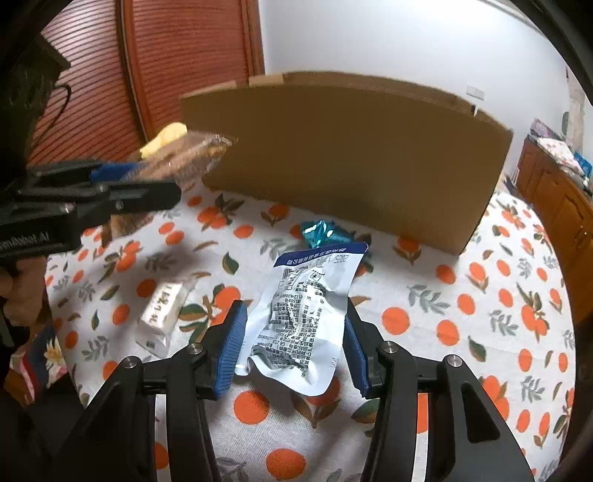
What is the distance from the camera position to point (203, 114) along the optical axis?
0.191 m

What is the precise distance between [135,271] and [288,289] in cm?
16.0

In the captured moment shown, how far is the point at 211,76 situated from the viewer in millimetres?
795

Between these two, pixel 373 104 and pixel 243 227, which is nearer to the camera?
pixel 373 104

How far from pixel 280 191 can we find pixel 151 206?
0.136 m

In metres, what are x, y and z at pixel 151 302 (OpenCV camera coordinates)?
(-0.100, 0.040, 0.138)

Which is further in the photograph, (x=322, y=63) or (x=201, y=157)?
(x=322, y=63)

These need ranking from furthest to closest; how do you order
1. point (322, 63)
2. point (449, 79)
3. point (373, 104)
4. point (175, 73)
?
point (322, 63), point (449, 79), point (175, 73), point (373, 104)

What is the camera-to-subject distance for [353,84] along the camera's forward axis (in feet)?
0.957

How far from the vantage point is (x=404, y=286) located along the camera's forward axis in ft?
0.508

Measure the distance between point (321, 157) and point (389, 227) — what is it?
0.085 m

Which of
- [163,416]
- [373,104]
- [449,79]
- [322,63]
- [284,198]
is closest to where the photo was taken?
[163,416]

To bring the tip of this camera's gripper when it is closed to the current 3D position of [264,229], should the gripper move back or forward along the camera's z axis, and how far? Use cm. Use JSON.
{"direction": "forward", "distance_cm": 7.9}

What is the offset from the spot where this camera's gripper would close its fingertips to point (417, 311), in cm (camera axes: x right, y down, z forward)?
(8.8, 0.9, 1.0)

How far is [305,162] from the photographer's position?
0.606ft

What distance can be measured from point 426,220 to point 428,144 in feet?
0.216

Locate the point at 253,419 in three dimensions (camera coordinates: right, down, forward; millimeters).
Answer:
(-21, 96, 99)

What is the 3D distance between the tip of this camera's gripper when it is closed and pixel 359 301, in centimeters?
5.1

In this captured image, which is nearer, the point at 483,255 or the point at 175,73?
the point at 483,255

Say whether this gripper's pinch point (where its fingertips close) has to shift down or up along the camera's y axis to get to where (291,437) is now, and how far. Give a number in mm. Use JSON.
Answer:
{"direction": "down", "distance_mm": 66}

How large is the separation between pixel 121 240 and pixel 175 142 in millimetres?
155

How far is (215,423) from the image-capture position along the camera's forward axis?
0.096 m

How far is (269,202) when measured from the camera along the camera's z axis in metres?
0.239

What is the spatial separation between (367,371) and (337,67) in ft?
7.192

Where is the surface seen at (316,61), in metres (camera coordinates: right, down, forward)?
(0.230, -1.649, 1.540)

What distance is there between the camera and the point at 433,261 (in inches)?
6.61

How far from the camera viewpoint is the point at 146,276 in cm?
17.6
